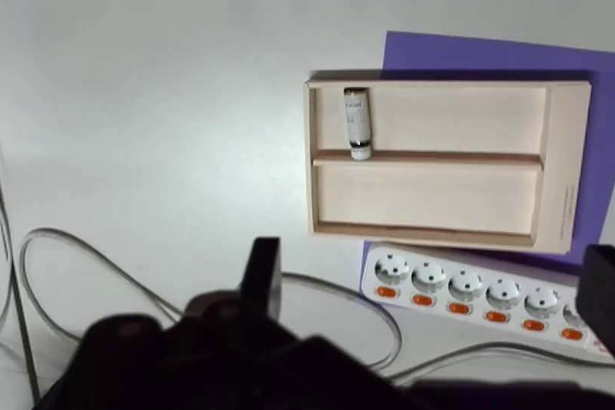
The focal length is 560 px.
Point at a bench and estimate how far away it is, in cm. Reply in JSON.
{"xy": [142, 112], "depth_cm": 66.2}
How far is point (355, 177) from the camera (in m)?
0.64
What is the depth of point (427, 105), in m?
0.60
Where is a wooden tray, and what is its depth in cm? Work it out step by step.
Pixel: (565, 166)
Edges: (306, 154), (581, 168)
Size in the image = √((581 - 306)² + (168 - 154)²) = 275 px
Physical size ≈ 29.4 cm
Distance = focal length × physical size / size in the image = 560 × 29.4 / 275 = 59.9 cm
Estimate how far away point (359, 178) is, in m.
0.64
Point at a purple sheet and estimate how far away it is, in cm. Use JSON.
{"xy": [610, 119], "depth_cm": 57.6}
